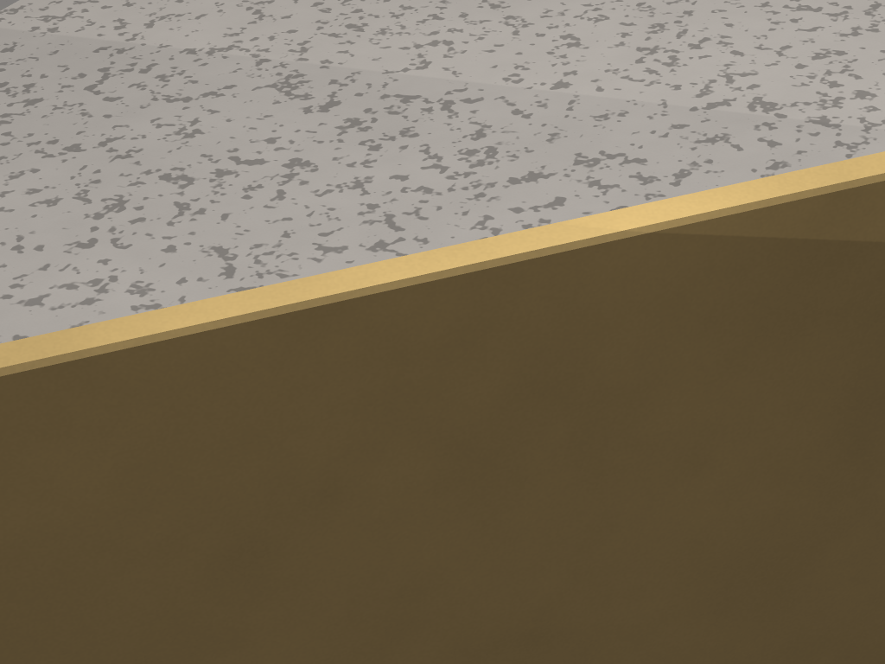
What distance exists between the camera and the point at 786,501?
406mm

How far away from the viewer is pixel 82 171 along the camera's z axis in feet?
2.88

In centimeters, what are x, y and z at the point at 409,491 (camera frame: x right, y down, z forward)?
(-0.6, 3.1, 36.4)

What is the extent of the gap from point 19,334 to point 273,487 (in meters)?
0.42

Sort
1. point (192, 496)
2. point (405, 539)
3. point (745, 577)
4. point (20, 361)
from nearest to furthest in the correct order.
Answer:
1. point (20, 361)
2. point (192, 496)
3. point (405, 539)
4. point (745, 577)

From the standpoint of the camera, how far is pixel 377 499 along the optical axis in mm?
363

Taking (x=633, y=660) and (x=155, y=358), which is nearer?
(x=155, y=358)

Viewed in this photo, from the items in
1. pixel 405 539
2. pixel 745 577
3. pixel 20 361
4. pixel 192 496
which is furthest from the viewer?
pixel 745 577

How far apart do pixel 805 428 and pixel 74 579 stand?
153mm

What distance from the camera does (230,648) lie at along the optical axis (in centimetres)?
37.7

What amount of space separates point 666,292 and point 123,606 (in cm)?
12.0

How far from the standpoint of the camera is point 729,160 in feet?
2.74

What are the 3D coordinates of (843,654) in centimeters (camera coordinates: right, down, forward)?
(9.8, 7.8, 45.5)

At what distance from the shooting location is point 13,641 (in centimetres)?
35.5

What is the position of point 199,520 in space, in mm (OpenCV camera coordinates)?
(-46, 35, 350)

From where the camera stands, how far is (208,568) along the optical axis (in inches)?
14.16

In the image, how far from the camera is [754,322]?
1.197 ft

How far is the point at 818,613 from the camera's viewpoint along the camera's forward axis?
43.9 centimetres

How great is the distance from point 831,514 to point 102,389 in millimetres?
176

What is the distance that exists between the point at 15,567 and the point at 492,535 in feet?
0.32

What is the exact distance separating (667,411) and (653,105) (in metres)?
0.54

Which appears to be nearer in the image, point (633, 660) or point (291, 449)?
point (291, 449)
